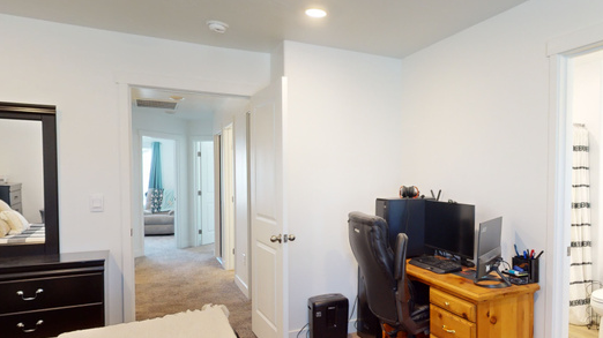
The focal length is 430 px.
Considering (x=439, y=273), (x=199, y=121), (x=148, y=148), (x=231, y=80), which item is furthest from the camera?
(x=148, y=148)

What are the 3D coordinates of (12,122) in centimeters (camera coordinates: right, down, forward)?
(-186, -30, 361)

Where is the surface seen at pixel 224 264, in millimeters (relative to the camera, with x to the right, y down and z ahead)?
(-1005, 1432, 6838)

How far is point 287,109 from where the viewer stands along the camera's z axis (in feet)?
10.8

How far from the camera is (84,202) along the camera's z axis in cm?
369

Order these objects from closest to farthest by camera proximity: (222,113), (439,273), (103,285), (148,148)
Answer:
(439,273) → (103,285) → (222,113) → (148,148)

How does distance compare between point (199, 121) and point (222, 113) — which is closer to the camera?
point (222, 113)

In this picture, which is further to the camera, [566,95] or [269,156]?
[269,156]

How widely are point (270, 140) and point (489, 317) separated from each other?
2075mm

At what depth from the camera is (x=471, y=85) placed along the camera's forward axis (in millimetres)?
2955

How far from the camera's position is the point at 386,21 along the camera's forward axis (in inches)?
118

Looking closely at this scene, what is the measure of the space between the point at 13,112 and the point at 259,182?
166 cm

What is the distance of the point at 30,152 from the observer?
362 centimetres

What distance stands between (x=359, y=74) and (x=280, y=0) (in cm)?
122

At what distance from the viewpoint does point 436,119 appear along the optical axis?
3.39 m

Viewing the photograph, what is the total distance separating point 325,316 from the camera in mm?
3540

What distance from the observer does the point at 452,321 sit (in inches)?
94.6

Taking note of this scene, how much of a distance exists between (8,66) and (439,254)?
128 inches

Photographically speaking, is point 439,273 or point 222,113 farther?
point 222,113

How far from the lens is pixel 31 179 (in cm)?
362

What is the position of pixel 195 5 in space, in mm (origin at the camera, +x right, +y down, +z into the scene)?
(-589, -1016, 3033)

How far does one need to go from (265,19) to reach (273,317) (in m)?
2.16

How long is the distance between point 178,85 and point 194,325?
226 cm
